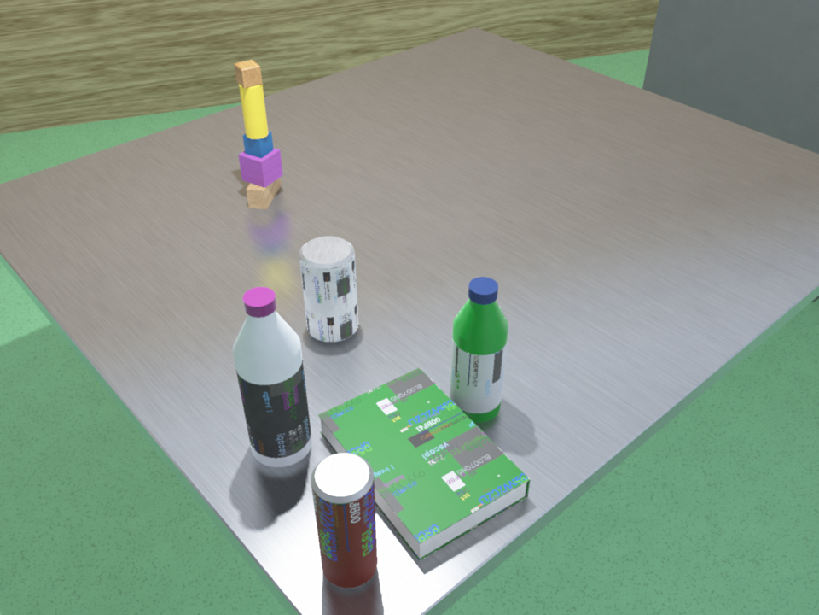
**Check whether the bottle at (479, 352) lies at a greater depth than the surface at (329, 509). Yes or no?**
Yes

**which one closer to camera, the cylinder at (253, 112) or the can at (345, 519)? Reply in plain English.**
The can, by the look of it.

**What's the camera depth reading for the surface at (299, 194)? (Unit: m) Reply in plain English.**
1.28m from the camera.

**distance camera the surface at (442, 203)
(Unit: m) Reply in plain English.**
About 1.25m from the camera.

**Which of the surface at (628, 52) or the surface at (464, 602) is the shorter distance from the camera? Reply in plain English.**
The surface at (464, 602) is nearer the lens.

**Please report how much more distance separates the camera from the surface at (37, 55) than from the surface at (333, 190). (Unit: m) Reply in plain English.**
The surface at (37, 55) is 1.38m farther back.

